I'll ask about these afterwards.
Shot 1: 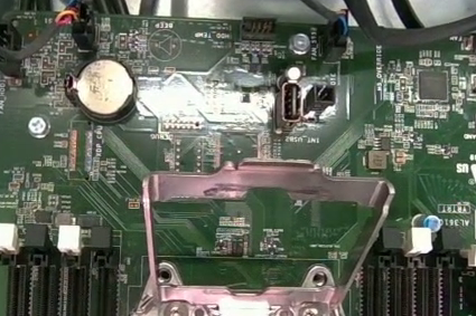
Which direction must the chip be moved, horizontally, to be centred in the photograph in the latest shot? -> left
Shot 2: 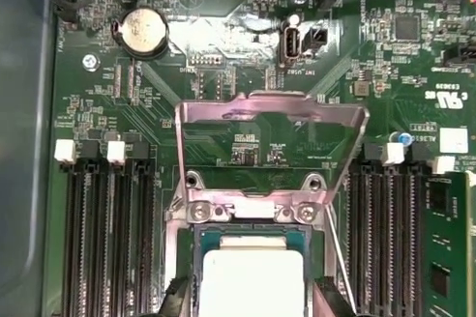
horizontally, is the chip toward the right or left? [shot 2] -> right
